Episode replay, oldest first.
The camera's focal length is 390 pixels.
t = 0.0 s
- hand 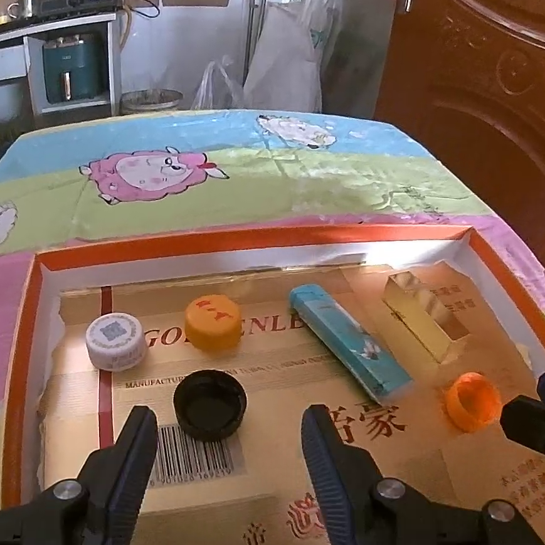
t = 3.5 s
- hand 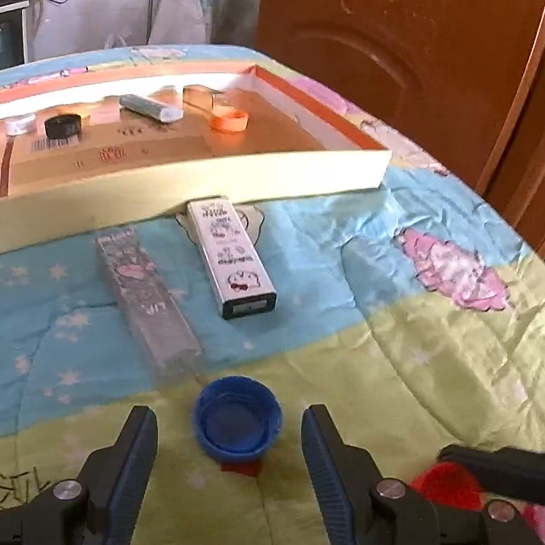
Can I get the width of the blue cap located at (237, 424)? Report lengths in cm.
About 3.1 cm

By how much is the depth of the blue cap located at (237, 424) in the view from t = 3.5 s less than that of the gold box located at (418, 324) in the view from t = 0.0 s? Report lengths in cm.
6.9 cm

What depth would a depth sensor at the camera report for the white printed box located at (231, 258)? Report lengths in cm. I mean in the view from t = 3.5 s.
About 18.1 cm

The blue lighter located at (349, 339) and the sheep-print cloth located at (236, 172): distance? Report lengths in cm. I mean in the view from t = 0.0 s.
About 20.9 cm

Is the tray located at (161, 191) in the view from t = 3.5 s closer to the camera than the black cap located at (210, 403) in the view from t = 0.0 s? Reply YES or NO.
NO

